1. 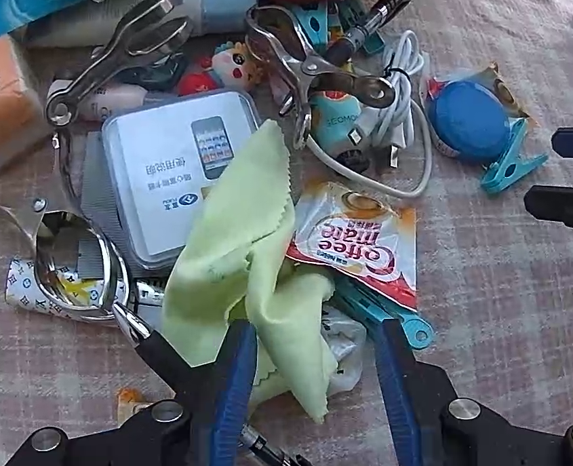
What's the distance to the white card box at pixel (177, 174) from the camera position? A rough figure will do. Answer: 0.16 m
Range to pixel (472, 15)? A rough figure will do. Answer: 0.26 m
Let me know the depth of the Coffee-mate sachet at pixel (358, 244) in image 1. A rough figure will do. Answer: 0.18 m
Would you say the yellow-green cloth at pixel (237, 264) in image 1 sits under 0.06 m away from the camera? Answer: no
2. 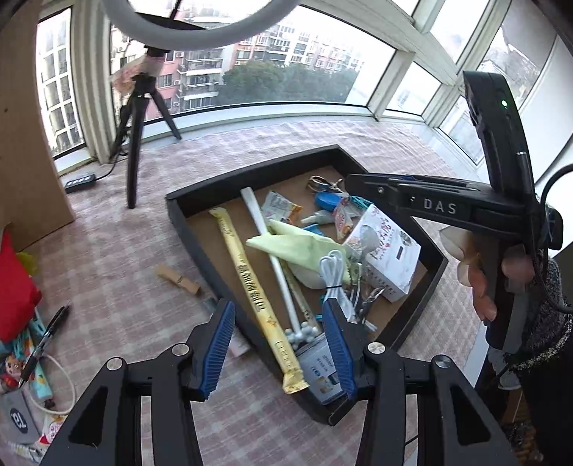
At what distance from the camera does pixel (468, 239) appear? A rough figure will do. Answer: 0.14 m
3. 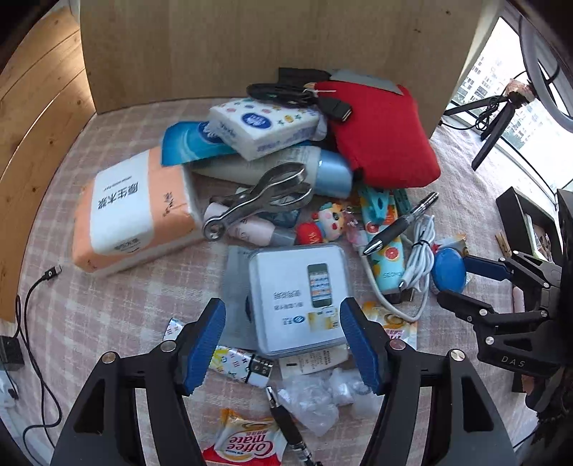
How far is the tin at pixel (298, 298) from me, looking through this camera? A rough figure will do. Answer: 0.13 m
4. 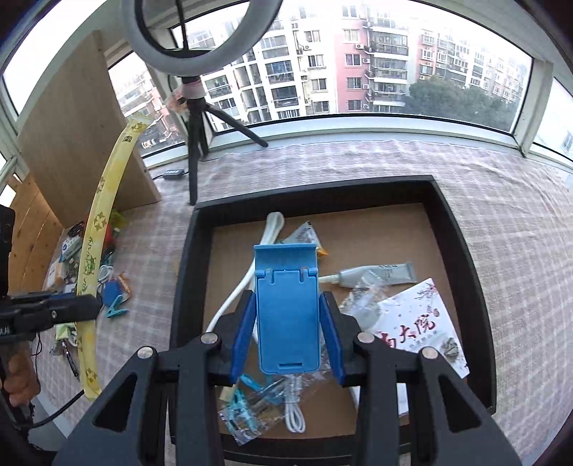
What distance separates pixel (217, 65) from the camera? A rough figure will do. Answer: 0.20 m
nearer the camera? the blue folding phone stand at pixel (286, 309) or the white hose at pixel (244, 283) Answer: the blue folding phone stand
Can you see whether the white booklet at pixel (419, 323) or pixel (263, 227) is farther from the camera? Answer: pixel (263, 227)
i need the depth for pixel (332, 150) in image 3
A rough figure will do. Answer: 0.18 m
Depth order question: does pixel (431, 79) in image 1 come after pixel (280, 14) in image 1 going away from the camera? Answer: yes
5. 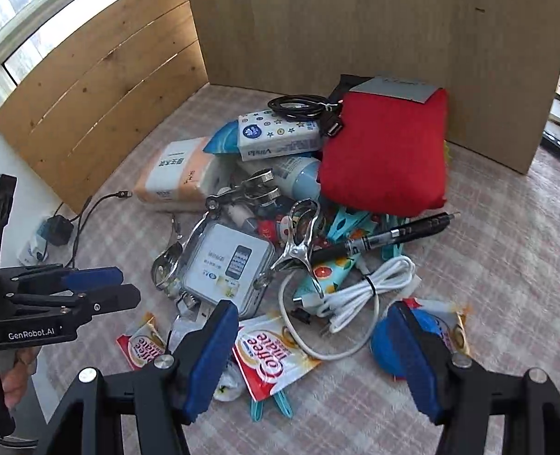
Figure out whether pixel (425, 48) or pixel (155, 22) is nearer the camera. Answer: pixel (425, 48)
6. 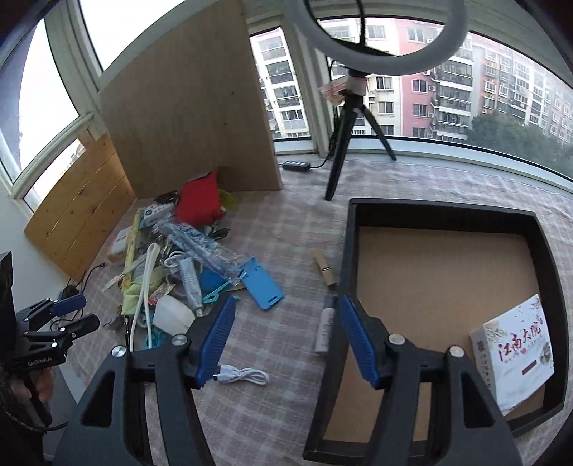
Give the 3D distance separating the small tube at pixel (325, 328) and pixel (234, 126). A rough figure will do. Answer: 0.37 m
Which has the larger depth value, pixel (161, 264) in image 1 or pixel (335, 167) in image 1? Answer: pixel (335, 167) in image 1
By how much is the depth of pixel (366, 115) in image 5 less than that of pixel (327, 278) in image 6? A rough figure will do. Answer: 0.06 m
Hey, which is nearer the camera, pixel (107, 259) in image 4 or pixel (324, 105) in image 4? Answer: pixel (107, 259) in image 4
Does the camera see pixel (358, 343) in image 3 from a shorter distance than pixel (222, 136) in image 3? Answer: yes
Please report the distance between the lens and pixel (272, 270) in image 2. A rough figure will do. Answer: 0.30 m
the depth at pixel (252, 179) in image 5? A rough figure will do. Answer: 0.24 m
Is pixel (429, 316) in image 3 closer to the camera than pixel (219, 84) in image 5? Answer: yes
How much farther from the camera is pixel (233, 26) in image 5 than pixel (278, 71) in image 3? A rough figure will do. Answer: 0.15 m
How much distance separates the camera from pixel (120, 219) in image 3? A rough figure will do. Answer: 0.12 m
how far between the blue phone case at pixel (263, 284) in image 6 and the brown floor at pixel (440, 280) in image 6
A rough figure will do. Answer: 0.24 m
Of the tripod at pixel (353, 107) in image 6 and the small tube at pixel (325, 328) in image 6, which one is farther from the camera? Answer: the tripod
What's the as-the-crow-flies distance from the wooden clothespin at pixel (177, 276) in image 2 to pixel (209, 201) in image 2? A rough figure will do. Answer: 0.12 m
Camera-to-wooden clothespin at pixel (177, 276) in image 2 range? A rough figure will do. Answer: 0.25 m
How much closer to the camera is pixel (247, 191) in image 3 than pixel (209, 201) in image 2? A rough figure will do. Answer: 0.16 m
